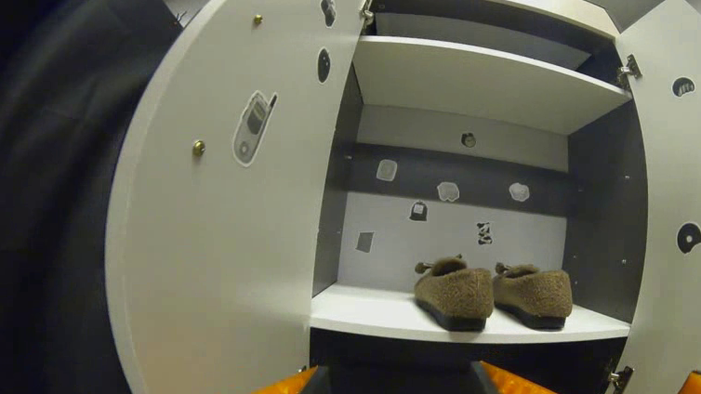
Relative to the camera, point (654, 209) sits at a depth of 26.8 centimetres.
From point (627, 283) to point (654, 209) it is 15.8 centimetres.
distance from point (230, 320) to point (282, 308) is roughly 9.2 centimetres
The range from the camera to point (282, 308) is 25.3 centimetres.
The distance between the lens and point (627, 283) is 31.6 centimetres.
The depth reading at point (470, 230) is 58.9 centimetres.
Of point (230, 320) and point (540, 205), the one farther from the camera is point (540, 205).
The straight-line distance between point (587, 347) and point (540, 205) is 36.9 centimetres.
